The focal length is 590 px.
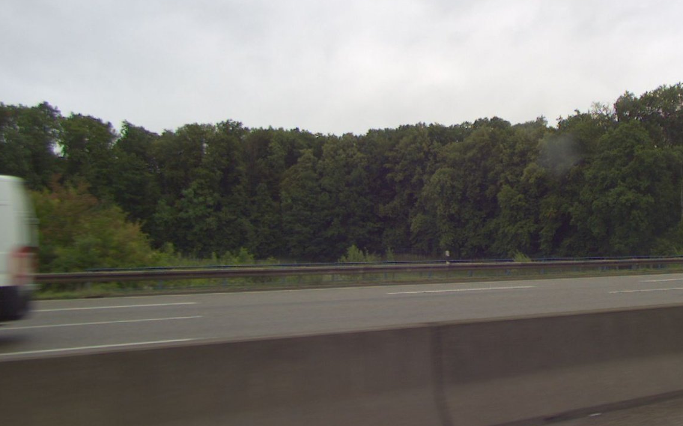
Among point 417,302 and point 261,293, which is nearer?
point 417,302

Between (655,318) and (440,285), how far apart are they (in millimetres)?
14706

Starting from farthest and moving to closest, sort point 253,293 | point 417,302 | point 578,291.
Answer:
point 253,293 > point 578,291 > point 417,302

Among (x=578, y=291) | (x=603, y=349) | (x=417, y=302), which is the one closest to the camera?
(x=603, y=349)

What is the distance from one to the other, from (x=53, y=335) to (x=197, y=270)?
2231 mm

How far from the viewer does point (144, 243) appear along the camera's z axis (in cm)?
1018

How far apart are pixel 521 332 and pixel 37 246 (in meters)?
7.76

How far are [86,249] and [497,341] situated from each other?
24.2 feet

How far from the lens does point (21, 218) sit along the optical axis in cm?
961

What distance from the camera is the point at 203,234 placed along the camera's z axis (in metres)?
10.5

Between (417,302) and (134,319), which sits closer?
(134,319)

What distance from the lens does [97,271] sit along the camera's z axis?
32.4 feet

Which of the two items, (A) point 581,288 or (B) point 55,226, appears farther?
(A) point 581,288

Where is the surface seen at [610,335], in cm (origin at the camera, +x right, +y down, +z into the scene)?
(242, 106, 503)

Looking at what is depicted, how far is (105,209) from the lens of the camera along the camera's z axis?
394 inches

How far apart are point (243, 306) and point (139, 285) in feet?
12.0

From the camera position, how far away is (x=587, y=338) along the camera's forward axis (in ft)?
16.2

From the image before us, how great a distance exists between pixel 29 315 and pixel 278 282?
1287 cm

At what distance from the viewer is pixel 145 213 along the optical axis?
1025 centimetres

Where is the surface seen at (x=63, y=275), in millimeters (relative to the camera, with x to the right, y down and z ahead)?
(-4141, 924, 9712)

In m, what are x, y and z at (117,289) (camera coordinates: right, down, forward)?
(-3.47, 1.16, 9.97)

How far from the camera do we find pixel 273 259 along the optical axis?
25405mm

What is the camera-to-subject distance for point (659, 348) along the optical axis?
526cm
